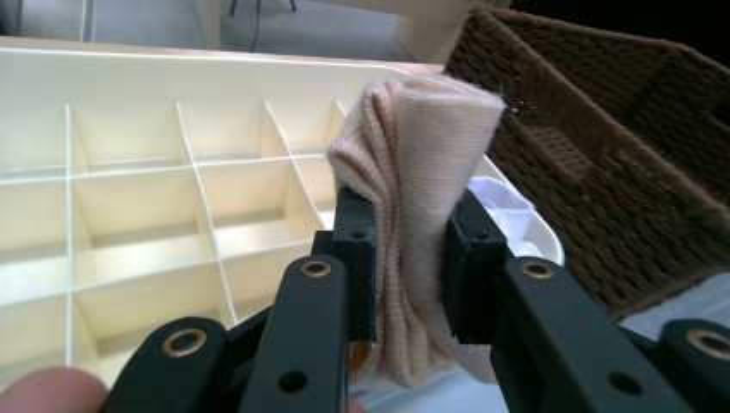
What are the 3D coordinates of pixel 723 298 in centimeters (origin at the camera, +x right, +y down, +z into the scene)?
(34.0, 8.7, 35.2)

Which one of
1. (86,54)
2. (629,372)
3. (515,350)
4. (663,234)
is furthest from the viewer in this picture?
(663,234)

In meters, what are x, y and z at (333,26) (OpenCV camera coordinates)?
(-0.177, -1.013, 2.095)

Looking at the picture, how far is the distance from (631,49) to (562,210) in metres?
0.32

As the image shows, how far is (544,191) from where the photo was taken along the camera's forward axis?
0.958 ft

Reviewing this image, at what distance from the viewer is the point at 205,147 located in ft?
0.89

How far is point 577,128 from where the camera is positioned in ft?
0.85

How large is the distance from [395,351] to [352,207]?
0.04 metres

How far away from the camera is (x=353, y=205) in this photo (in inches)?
3.61

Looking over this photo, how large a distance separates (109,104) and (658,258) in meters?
0.35

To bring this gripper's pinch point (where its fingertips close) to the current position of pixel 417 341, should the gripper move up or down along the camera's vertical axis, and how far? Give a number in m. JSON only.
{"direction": "down", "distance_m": 0.033}

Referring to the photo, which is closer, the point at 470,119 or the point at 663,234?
the point at 470,119

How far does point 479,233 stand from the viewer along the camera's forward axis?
0.264ft

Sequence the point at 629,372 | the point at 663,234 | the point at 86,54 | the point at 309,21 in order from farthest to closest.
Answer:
1. the point at 309,21
2. the point at 663,234
3. the point at 86,54
4. the point at 629,372

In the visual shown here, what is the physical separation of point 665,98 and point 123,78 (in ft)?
2.14

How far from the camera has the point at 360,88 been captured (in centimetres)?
29.7

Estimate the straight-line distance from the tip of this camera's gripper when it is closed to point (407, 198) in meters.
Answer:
0.02

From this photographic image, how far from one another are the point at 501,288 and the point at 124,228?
22.0cm

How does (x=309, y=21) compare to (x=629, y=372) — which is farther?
(x=309, y=21)

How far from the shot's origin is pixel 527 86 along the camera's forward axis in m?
0.29

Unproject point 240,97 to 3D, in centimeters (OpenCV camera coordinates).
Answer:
(-8.6, -7.6, 25.8)

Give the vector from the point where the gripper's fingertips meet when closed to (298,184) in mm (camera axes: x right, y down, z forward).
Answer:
(-50, -15, 116)

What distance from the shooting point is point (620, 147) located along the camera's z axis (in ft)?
0.77

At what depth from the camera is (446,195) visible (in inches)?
3.47

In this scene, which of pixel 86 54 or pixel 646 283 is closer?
pixel 86 54

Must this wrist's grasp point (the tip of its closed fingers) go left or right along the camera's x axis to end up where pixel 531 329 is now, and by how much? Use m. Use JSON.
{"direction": "right", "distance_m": 0.017}

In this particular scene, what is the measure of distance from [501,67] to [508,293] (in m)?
0.28
